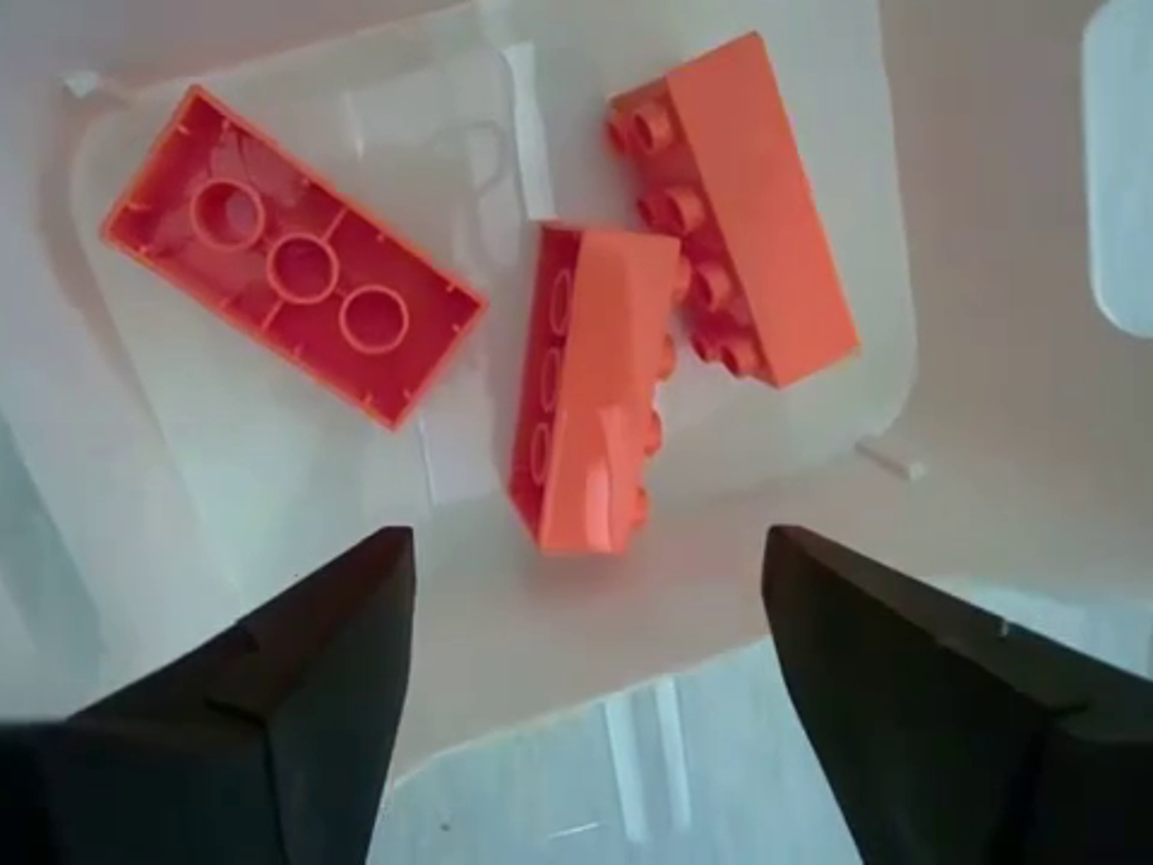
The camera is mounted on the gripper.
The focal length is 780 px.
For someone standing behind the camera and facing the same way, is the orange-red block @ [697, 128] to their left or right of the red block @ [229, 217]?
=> right
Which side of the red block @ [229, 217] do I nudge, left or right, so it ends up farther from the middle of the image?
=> right
